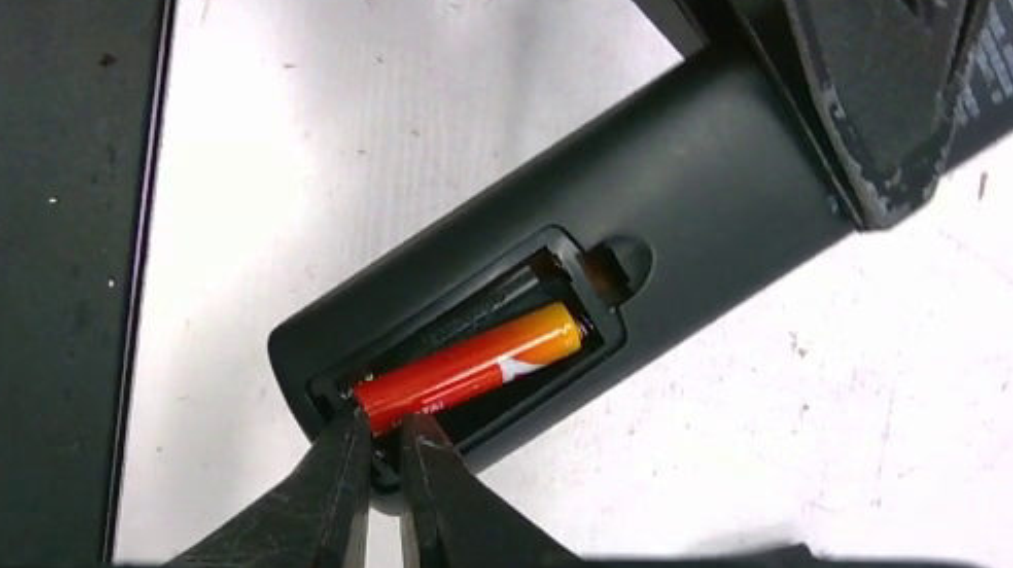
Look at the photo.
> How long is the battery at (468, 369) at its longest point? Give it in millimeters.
41 millimeters
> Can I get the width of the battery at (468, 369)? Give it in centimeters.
1.0 centimeters
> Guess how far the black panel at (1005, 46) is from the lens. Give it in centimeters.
14.6 centimeters
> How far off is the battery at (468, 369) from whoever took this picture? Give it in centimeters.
14.6 centimeters
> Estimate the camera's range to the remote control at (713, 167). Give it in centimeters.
14.7 centimeters
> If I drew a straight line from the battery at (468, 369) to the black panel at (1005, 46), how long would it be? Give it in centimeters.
11.5 centimeters
